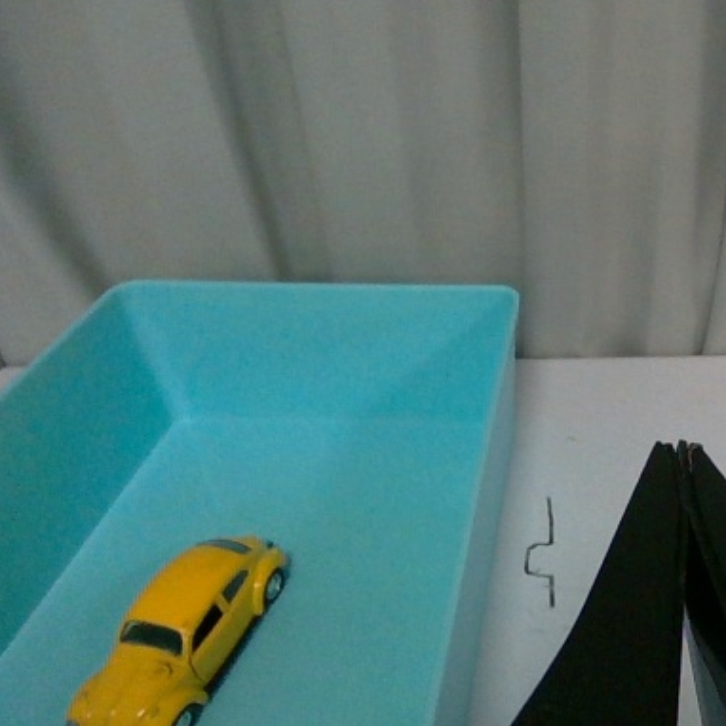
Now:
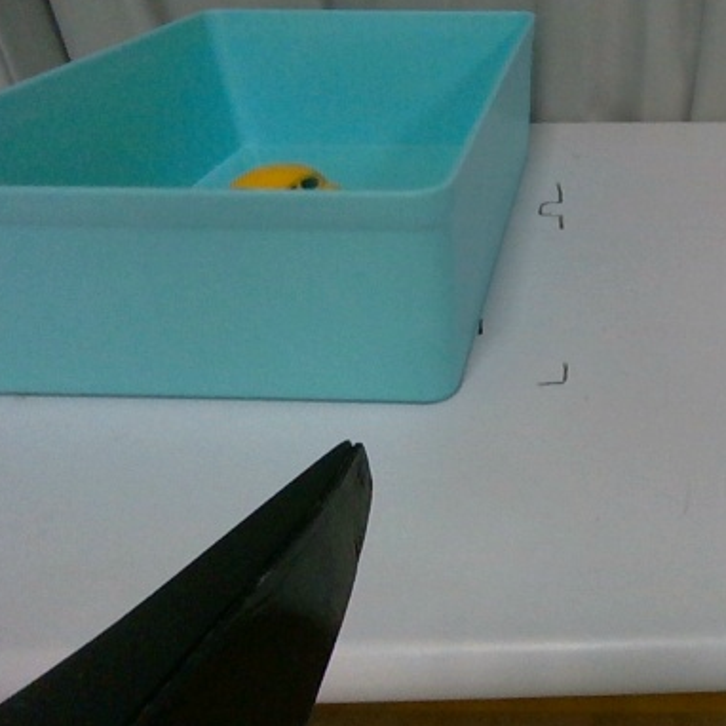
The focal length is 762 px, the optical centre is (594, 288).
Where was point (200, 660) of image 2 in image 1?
on the gripper
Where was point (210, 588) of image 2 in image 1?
on the gripper
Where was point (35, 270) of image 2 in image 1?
out of view
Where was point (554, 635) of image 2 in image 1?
out of view
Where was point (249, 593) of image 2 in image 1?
on the gripper
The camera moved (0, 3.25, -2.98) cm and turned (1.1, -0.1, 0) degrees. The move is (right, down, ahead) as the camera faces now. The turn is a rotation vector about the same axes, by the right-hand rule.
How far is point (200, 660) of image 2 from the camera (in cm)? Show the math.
In image 1: it moves with the camera, so can't triangulate
Depth ≈ 6.4 cm
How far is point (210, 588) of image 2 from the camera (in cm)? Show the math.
In image 1: it moves with the camera, so can't triangulate
Depth ≈ 7.1 cm
